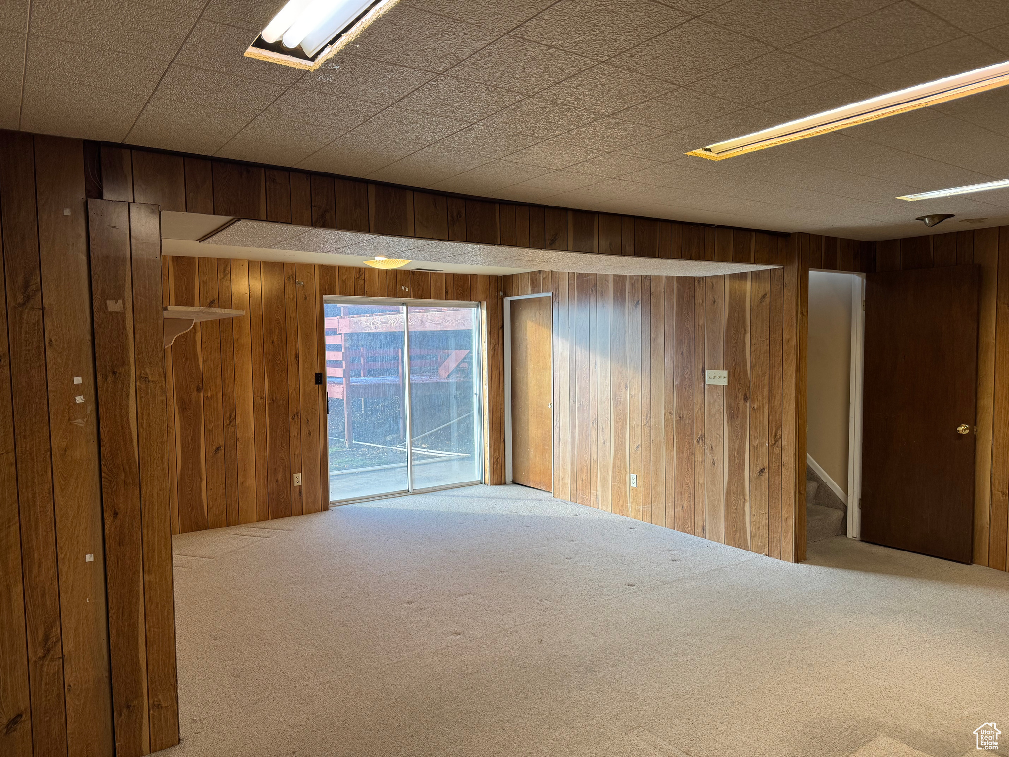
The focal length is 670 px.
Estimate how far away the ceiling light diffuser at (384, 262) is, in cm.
458.6
